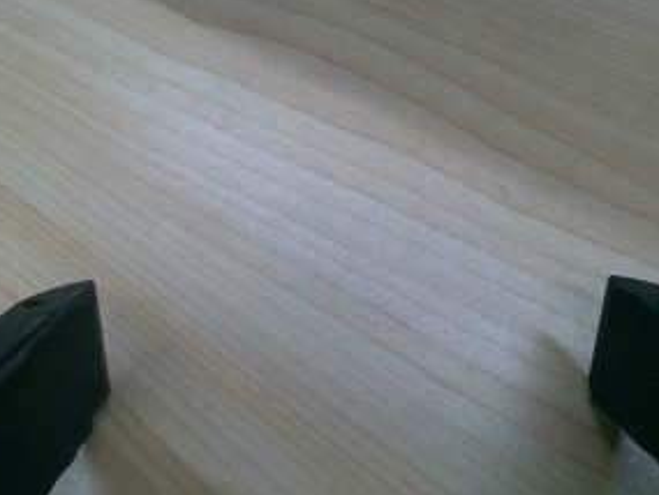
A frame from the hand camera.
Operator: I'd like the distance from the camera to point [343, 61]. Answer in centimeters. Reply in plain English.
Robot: The camera is separated from point [343, 61] by 13.7cm.
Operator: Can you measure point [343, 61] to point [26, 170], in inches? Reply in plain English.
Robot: As the crow flies, point [343, 61] to point [26, 170] is 3.3in.
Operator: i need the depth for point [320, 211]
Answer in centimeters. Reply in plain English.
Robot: From the viewpoint of this photo, point [320, 211] is 11.5cm away.
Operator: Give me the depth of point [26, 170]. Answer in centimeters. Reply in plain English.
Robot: Measured from the camera, point [26, 170] is 11.6cm away.
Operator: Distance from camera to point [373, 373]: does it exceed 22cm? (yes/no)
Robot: No.
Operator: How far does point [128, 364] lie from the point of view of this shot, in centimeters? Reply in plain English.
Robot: From where the picture was taken, point [128, 364] is about 9.6cm away.
